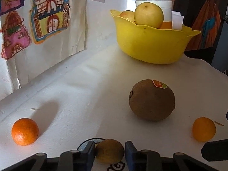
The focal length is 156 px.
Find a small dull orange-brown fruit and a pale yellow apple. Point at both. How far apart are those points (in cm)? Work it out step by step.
Small dull orange-brown fruit: at (109, 151), depth ~ 14.6 cm
Pale yellow apple: at (148, 15), depth ~ 23.1 cm
Difference in the image plane ~ 21.3 cm
Depth difference = 23.1 - 14.6 = 8.5 cm
Straight-line distance = sqrt(difference in the image plane**2 + depth difference**2) = sqrt(21.3**2 + 8.5**2) = 22.9 cm
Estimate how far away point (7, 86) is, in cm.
16.6
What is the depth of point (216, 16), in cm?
75.0
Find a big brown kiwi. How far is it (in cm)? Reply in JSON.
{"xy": [151, 100], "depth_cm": 18.5}
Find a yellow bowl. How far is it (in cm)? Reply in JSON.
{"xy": [150, 45], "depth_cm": 28.6}
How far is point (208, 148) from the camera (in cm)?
11.9
